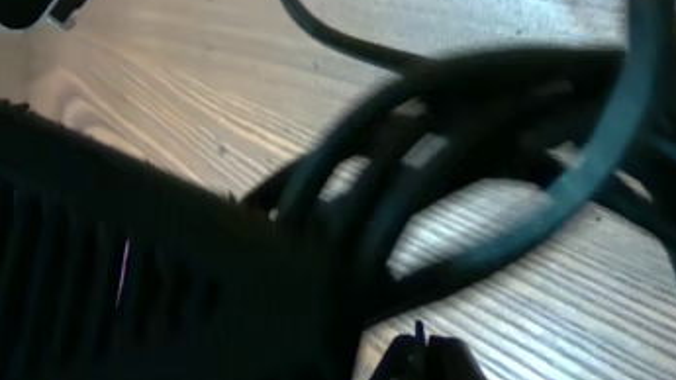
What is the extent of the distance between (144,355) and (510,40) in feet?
0.790

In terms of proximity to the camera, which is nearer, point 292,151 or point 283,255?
point 283,255

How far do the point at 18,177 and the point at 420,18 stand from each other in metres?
0.264

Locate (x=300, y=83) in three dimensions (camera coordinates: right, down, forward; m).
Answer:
(-0.023, -0.070, 0.419)

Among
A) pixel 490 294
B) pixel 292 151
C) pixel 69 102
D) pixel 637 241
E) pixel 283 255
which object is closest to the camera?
pixel 283 255

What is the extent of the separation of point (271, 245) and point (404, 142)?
27mm

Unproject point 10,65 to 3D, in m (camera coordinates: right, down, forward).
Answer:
(-0.420, -0.164, 0.879)

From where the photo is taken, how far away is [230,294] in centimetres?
9.2

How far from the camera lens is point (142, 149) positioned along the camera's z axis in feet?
2.071

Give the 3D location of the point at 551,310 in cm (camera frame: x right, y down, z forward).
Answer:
(10.1, 5.7, 29.6)

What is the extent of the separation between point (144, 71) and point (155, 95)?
2.9cm

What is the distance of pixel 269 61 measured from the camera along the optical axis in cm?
44.3

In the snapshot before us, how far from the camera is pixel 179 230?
0.310 feet

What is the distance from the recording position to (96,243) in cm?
9.6

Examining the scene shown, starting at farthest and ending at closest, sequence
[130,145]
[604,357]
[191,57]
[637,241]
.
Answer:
[130,145], [191,57], [604,357], [637,241]

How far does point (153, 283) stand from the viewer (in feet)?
0.307

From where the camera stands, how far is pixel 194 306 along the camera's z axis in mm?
92

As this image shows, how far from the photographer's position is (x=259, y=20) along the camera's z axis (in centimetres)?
44.6

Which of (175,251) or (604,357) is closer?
(175,251)

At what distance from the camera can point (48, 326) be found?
0.310ft

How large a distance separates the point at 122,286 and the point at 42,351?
13mm

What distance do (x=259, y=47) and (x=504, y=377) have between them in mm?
271
